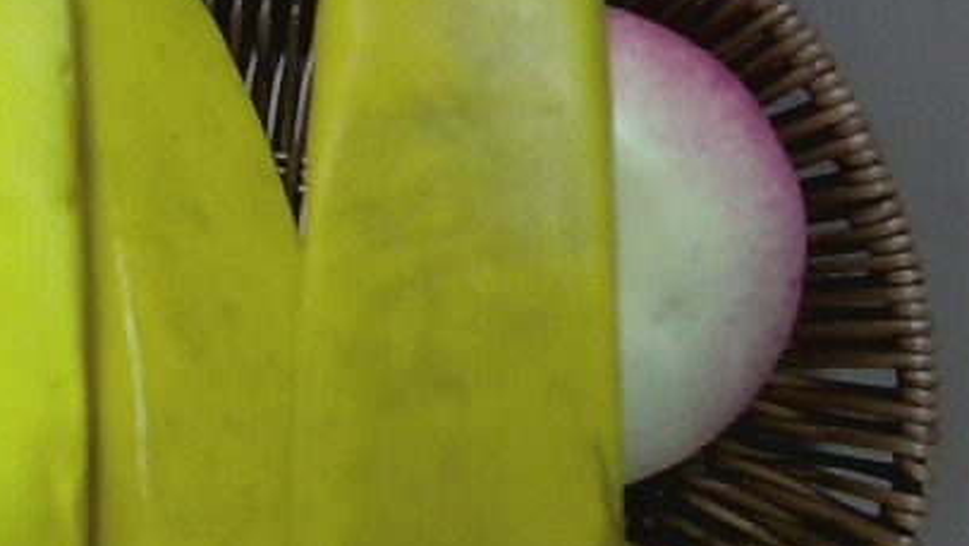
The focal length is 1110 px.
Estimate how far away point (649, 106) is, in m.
0.156
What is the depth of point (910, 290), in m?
0.195
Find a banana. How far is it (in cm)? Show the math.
Location: (458, 537)
Opposite edges: (302, 307), (613, 307)
Size in the image = 613 - 302 = 311 px
Physical size ~ 3.5 cm
Distance = focal length * physical size / size in the image = 1110 * 3.5 / 311 = 12.5 cm
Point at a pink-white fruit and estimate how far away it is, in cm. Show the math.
Location: (707, 190)
Opposite edges: (704, 50), (718, 433)
Size in the image = sqrt((718 - 704)**2 + (433 - 50)**2) = 383 px
Physical size ~ 5.8 cm
Distance = focal length * physical size / size in the image = 1110 * 5.8 / 383 = 16.8 cm
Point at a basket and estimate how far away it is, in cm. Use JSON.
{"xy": [781, 537], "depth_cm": 21.5}
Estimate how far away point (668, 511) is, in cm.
23.1
